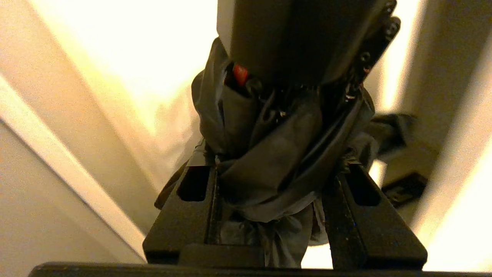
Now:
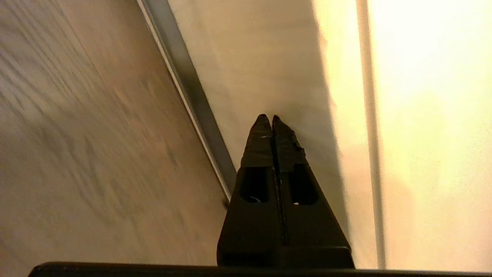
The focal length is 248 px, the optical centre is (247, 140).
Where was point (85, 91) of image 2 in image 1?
out of view
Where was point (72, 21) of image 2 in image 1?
out of view
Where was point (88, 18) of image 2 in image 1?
out of view
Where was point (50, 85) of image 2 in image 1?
out of view
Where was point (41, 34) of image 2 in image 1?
out of view
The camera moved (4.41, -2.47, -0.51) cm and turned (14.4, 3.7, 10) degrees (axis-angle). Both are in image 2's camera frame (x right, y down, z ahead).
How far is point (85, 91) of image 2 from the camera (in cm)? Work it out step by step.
Match in image 1: out of view, so can't triangulate
Depth ≈ 41.5 cm
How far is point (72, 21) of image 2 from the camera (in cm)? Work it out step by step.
Match in image 1: out of view, so can't triangulate
Depth ≈ 38.7 cm
